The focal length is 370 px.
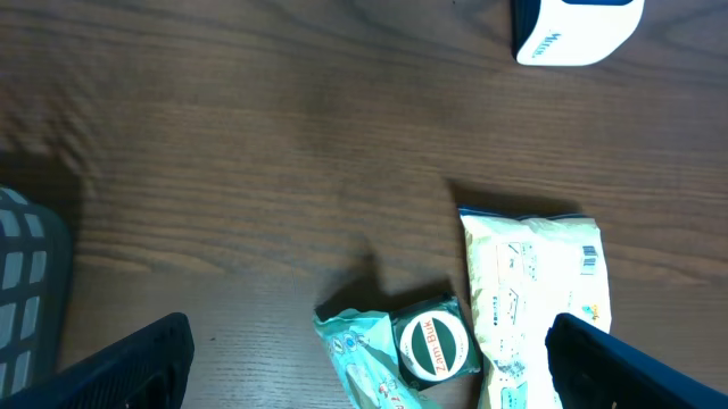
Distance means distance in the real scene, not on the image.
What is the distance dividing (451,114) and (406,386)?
0.758ft

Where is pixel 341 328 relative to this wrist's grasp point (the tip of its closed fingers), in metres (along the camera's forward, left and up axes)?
(0.174, 0.017, -0.057)

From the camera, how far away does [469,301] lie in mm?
325

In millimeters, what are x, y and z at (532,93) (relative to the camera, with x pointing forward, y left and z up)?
(347, -157, 106)

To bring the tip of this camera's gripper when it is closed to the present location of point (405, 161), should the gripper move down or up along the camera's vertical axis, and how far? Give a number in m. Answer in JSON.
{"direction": "up", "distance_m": 0.072}

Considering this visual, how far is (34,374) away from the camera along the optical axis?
25.6 centimetres

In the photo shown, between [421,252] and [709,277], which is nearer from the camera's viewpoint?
[421,252]

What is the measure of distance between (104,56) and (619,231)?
486mm

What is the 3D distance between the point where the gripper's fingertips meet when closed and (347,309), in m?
0.200

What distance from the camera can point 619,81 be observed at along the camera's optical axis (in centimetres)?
35.7

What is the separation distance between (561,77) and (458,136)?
0.393 ft

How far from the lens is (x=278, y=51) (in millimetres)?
326

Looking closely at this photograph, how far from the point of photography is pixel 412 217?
1.070ft

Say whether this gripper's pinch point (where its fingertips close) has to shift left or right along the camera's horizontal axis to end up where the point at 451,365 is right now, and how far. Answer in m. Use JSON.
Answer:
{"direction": "right", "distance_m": 0.069}

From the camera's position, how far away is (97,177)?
302 millimetres

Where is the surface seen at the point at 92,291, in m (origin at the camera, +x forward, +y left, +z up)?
(0.295, 0.221, -0.070)

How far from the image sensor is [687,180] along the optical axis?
356 mm

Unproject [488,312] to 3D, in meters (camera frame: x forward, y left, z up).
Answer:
(0.277, -0.091, -0.081)

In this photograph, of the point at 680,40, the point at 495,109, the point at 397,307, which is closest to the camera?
the point at 397,307

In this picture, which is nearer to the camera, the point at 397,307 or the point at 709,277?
the point at 397,307

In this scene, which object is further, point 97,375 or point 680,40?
point 680,40

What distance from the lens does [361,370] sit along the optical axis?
10.39 inches

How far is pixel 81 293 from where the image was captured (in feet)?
0.964

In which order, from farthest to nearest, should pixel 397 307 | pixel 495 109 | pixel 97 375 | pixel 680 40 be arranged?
pixel 680 40
pixel 495 109
pixel 397 307
pixel 97 375

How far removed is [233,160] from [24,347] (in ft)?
0.614

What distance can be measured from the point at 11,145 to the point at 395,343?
1.145 ft

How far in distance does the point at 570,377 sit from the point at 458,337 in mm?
230
